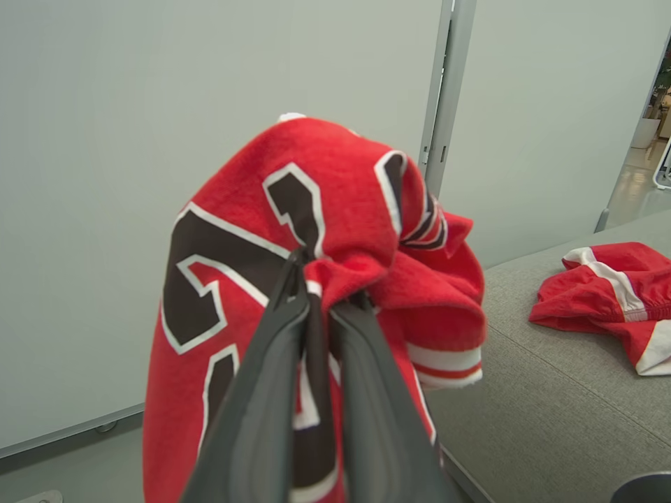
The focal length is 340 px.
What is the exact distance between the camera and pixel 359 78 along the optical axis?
1.836 feet

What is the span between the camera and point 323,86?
1.735ft

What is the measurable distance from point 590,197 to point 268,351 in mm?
1452

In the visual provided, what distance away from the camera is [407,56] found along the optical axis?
0.593 metres

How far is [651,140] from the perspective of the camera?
417.8 cm

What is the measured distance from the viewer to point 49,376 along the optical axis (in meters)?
0.470

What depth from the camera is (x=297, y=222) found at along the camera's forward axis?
0.089 metres

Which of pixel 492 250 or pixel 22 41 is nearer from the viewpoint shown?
pixel 22 41

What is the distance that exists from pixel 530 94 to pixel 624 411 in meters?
0.720

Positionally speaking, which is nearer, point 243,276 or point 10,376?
point 243,276

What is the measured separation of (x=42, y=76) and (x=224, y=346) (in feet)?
1.422

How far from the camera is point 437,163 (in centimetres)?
74.8

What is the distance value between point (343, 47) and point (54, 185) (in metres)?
0.454

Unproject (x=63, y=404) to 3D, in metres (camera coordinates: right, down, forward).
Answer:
(-0.429, 0.245, 0.499)

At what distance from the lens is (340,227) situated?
0.078 meters

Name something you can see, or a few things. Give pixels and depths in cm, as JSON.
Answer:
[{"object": "jersey", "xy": [336, 202], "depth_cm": 8.0}]

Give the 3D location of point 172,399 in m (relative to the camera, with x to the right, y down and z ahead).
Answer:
(-0.056, 0.051, 0.114)

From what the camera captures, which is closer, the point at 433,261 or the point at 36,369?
the point at 433,261
